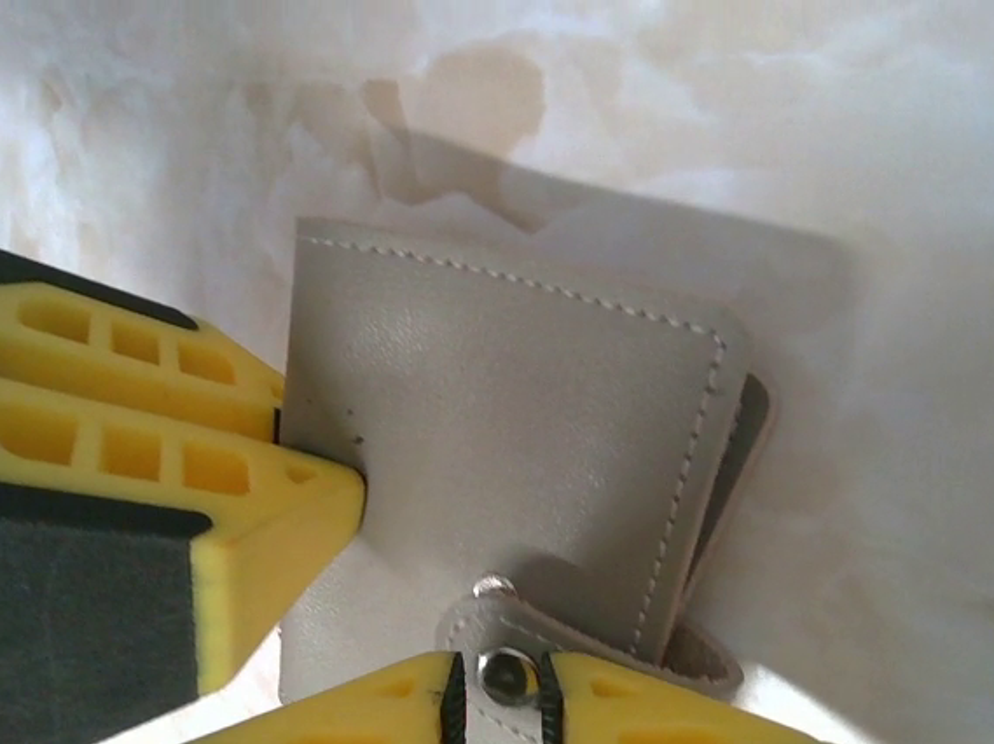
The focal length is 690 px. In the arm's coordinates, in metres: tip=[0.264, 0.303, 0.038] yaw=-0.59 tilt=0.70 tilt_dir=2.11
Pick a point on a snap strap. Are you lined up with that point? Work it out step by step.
Snap strap: pixel (481, 633)
Where the gripper would land if it went straight down: (511, 681)
Gap right in the picture ~ -0.005 m
Gap up in the picture ~ 0.006 m
Picture right, in the arm's axes = (cos(yaw), sin(yaw)) = (cos(-0.59), sin(-0.59)) = (0.831, -0.556)
Picture up, in the arm's axes = (-sin(yaw), cos(yaw)) = (0.556, 0.831)
Move = gap right * picture right + gap up * picture up = -0.005 * (0.831, -0.556) + 0.006 * (0.556, 0.831) = (-0.001, 0.008) m
Goal = tip + move = (0.264, 0.303) + (-0.001, 0.008) = (0.263, 0.311) m
Length of the move = sqrt((-0.001)**2 + 0.008**2) = 0.008 m
Lined up (within 0.02 m)? 0.008 < 0.02, so yes
